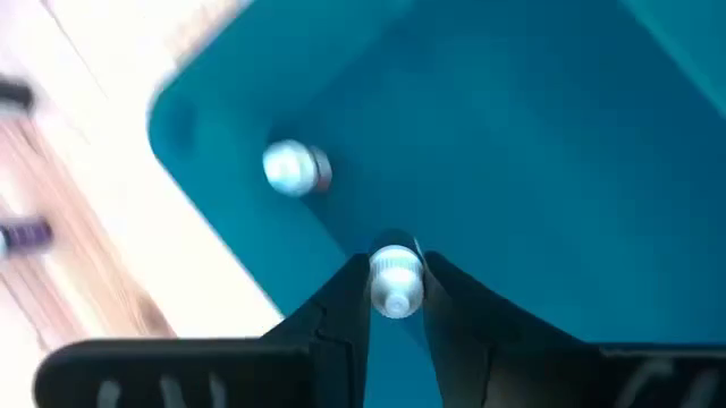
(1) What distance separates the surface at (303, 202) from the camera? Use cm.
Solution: 18.7 cm
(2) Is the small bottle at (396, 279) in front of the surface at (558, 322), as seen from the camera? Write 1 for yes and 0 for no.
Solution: 1
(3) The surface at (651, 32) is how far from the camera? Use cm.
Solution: 16.0 cm
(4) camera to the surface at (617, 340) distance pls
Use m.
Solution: 0.171 m
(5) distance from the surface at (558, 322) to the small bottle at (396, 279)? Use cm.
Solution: 12.0 cm
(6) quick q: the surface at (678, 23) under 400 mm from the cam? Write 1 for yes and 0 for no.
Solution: 1
